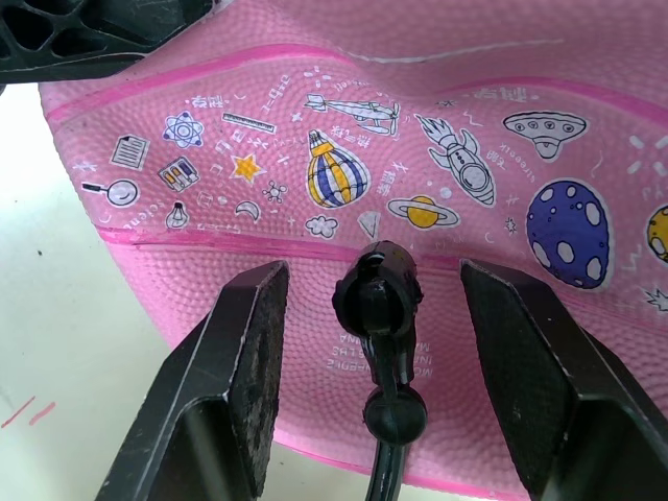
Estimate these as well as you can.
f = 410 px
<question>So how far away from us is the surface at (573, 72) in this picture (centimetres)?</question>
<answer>7 centimetres</answer>
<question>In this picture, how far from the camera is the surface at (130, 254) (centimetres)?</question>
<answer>12 centimetres</answer>
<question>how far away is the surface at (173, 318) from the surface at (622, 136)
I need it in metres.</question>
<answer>0.12 metres</answer>
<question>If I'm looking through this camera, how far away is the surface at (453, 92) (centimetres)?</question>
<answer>9 centimetres</answer>
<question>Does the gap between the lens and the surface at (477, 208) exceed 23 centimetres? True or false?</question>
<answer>false</answer>
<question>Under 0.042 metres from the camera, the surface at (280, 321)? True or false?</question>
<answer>false</answer>
